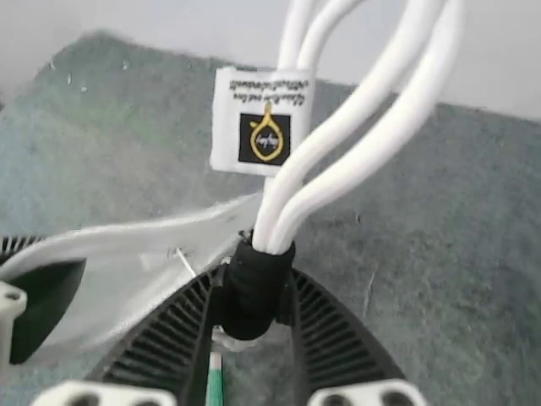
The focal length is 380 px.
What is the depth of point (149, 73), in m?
0.560
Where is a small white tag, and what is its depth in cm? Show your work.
Pixel: (262, 109)
Endpoints: (259, 174), (264, 72)
Apparent size = √((264 − 259)² + (174 − 72)²) = 102 px
Physical size ≈ 2.8 cm
Depth = focal length × physical size ÷ apparent size = 380 × 2.8 ÷ 102 = 10.4 cm
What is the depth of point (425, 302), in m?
0.317
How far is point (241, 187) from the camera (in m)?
0.420
